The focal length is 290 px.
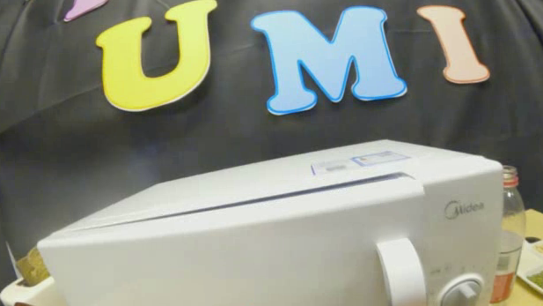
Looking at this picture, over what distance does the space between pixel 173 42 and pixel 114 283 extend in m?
0.704

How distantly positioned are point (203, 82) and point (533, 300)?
34.15 inches

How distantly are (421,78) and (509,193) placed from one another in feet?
1.850

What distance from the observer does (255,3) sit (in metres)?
0.710

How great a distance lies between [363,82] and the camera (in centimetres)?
69.6

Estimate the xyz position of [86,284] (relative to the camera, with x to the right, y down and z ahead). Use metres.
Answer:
(-0.178, 0.125, 0.193)

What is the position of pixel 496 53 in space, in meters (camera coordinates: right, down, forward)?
(0.726, -0.425, 0.670)

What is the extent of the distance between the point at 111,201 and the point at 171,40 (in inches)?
19.99

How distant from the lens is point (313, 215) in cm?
16.2

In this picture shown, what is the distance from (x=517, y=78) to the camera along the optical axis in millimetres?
646

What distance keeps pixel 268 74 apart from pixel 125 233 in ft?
1.965

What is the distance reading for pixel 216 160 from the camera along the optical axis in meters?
0.678

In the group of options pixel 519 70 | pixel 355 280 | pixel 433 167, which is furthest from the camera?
pixel 519 70

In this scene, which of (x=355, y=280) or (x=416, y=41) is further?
(x=416, y=41)

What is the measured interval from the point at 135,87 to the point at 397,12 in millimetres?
783

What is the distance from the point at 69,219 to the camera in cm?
62.5

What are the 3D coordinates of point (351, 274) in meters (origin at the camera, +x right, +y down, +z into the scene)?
(0.052, 0.090, 0.163)

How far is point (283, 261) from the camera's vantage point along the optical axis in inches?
6.57

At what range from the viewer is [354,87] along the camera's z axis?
2.282ft

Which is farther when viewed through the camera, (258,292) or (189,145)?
(189,145)

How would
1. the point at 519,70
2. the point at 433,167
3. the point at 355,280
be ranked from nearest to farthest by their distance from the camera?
the point at 355,280
the point at 433,167
the point at 519,70

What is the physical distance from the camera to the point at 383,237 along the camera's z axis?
15.9cm

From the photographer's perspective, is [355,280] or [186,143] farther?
[186,143]
